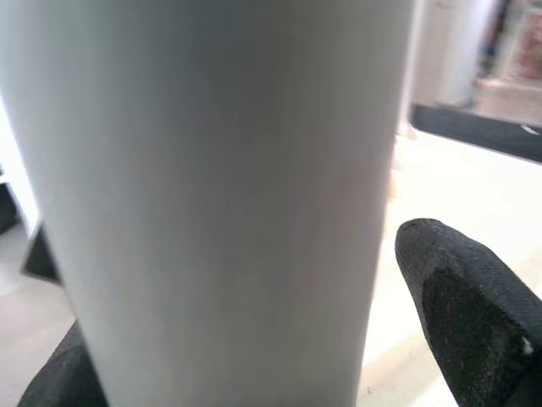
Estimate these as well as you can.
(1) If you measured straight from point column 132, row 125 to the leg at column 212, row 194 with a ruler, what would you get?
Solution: 0.015 meters
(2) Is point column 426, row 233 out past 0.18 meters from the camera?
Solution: no
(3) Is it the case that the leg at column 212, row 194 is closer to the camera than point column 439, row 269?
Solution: yes
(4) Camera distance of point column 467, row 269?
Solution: 0.067 meters
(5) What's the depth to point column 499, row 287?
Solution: 0.062 meters
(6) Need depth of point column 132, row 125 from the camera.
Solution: 0.048 meters
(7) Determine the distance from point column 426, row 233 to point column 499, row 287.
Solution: 0.023 meters
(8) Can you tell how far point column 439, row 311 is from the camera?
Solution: 0.071 meters
